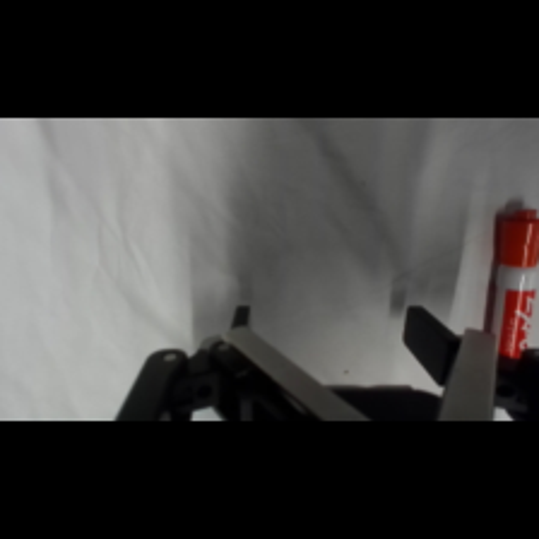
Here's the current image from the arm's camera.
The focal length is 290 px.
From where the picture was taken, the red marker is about 0.154 meters away.
